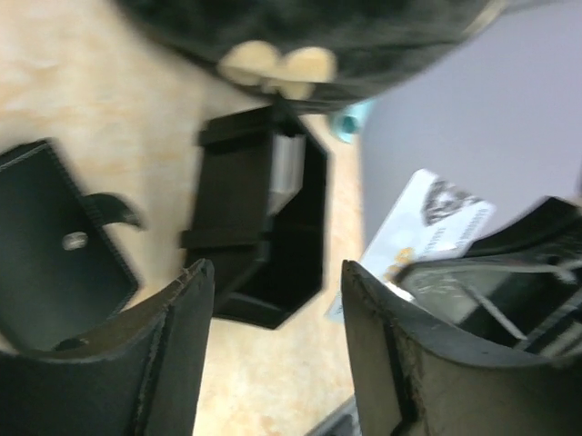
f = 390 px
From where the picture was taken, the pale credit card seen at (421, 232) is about 187 millimeters away.
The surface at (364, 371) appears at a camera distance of 112 millimeters.
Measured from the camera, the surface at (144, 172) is 278 millimeters away.
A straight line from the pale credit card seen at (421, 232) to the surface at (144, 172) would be 194 millimeters long.
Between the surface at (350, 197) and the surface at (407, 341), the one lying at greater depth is the surface at (350, 197).
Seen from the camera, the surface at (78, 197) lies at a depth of 209 millimeters.
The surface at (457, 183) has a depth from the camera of 774 millimeters.
